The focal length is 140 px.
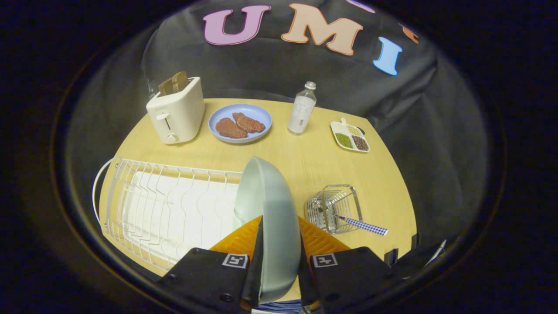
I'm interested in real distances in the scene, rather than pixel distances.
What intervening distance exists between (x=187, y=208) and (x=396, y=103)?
3.516ft

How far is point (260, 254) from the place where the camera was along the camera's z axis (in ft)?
0.237

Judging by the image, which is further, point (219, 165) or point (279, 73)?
point (279, 73)

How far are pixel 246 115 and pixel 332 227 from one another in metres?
0.464

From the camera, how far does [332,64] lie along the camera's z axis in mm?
474

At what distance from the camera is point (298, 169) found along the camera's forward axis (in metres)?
0.375

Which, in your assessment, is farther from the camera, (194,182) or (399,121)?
(399,121)

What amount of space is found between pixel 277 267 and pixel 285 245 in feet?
0.062

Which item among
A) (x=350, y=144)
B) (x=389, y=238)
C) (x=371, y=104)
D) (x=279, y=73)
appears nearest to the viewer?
(x=389, y=238)

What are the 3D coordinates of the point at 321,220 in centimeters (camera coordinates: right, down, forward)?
(8.2, 14.1, 27.3)

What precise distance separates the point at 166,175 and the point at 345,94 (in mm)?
825

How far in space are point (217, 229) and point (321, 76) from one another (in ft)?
2.491

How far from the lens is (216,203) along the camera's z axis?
0.269 metres

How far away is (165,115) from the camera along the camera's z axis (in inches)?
9.52

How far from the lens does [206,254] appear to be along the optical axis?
2.31 inches

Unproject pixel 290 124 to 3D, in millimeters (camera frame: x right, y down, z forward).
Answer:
(22, -135, 428)

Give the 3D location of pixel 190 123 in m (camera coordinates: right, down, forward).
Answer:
(-0.254, -0.124, 0.320)

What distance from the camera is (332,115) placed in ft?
1.872

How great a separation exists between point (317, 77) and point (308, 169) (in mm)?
520

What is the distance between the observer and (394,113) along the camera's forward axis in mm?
614

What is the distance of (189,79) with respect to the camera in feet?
1.065

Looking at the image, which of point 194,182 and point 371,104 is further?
point 371,104

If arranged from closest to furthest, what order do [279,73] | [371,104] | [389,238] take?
1. [389,238]
2. [279,73]
3. [371,104]
